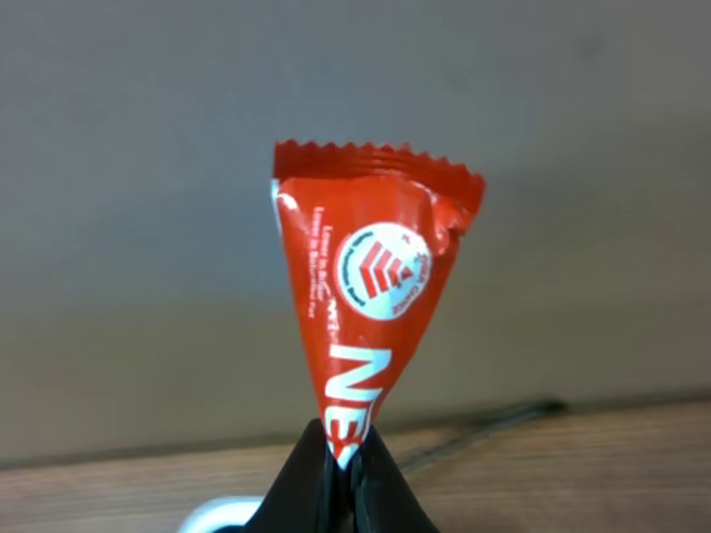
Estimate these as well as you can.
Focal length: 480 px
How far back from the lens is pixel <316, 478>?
68 mm

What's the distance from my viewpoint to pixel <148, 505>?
270 mm

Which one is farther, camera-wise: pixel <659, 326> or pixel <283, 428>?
pixel <283, 428>

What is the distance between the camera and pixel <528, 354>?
217 mm

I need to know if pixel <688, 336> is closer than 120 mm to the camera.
nope

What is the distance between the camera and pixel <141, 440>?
282 mm

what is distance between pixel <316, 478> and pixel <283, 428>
216 mm

